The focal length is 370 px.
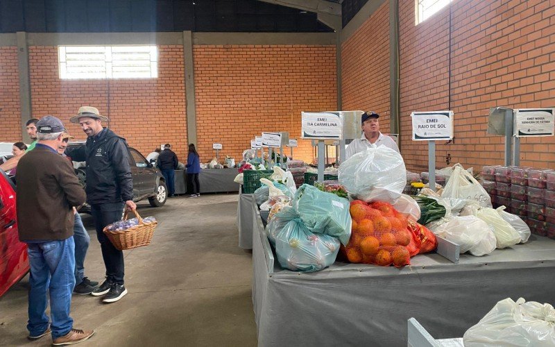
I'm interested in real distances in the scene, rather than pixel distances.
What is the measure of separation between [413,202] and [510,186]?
892mm

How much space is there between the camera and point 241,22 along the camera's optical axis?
11766mm

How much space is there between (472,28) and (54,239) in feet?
18.3

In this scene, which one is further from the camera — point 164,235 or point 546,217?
point 164,235

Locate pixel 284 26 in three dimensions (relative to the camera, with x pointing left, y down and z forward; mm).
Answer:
(-232, -4695, 11922)

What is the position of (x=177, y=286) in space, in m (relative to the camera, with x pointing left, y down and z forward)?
(1.04, 1.17, 3.88)

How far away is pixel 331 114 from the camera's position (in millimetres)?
3006

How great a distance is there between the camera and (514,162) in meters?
3.09

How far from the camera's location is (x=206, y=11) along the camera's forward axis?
38.2 ft

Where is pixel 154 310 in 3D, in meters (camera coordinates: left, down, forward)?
(1.09, 1.21, 3.32)

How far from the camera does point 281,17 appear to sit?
468 inches

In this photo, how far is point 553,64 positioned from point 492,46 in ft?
3.46

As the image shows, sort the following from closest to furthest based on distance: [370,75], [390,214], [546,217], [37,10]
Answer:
[390,214]
[546,217]
[370,75]
[37,10]

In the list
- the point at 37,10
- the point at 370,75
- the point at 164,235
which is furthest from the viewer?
the point at 37,10

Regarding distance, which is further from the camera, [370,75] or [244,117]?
[244,117]

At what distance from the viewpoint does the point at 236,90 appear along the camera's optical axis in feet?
39.5

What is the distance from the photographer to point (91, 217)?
7848 mm

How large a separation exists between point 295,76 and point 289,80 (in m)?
0.22

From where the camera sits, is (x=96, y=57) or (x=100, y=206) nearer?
(x=100, y=206)

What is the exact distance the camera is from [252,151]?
959 centimetres

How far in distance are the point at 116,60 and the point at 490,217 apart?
1190cm

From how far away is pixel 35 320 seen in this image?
2809 mm

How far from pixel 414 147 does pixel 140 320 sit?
5631mm
